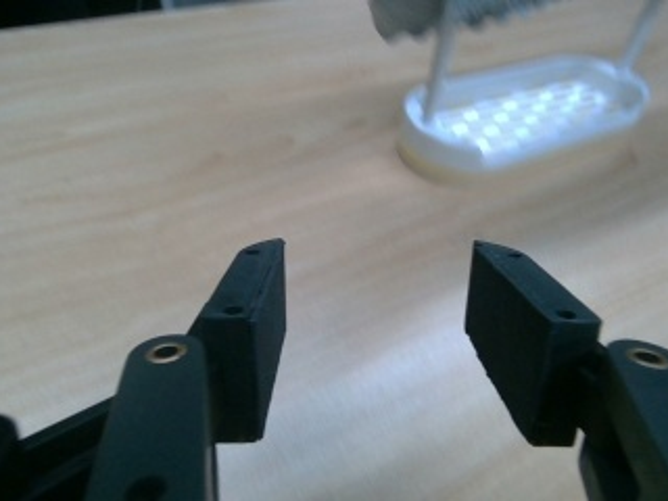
From the viewpoint of this photo, the spot at column 606, row 335 is 17.6 centimetres away.
The distance between the lens and the spot at column 297, row 46 is 36.0 centimetres.
Between the spot at column 422, row 349 and the spot at column 476, row 468, the distance is 4.4 centimetres.
From the spot at column 38, row 122 to the spot at column 629, row 107 it is 35.8 centimetres.
Measured point to point, the spot at column 297, row 46 and the spot at column 349, row 416 are 30.3 centimetres apart.
